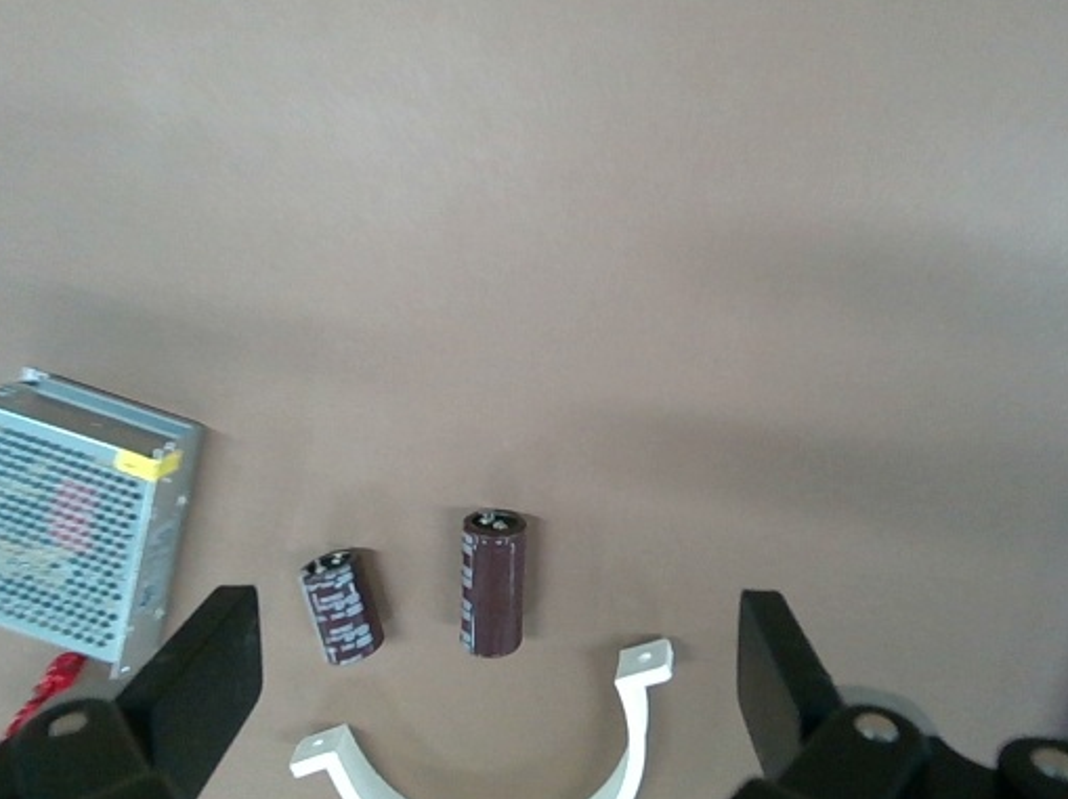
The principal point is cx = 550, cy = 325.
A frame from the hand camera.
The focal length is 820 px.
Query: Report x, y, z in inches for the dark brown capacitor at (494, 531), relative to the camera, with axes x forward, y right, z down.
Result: 14.7, -1.0, 3.7
